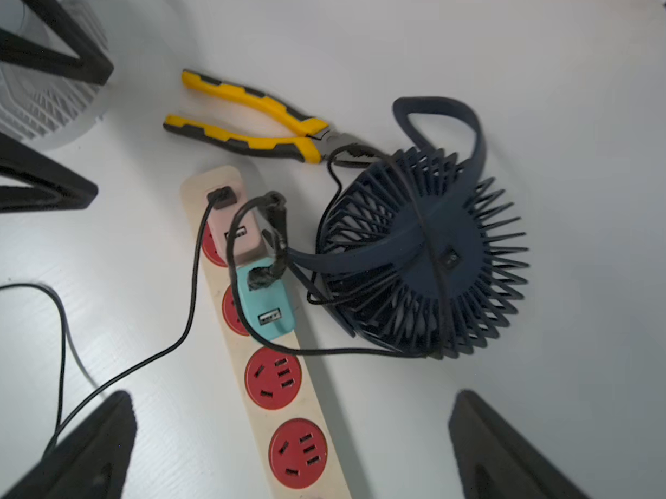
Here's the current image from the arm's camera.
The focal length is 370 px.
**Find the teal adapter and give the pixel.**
266,303

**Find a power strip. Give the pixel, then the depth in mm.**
276,388, 236 mm

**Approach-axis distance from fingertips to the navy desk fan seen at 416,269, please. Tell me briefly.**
Approximately 122 mm.

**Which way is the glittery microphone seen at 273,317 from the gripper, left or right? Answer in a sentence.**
I can't find the glittery microphone in this picture.

